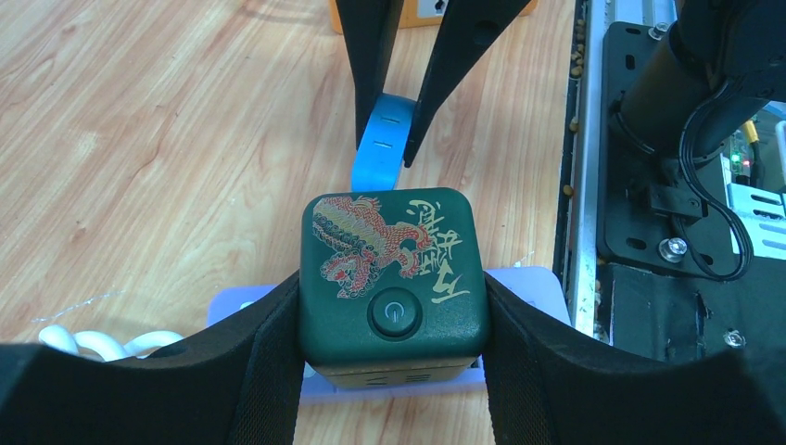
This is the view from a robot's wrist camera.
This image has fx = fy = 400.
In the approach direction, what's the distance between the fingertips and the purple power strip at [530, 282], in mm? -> 17 millimetres
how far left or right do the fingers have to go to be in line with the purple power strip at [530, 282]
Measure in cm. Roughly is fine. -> right: 6 centimetres
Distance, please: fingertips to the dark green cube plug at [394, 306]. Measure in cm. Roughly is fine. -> 4 centimetres
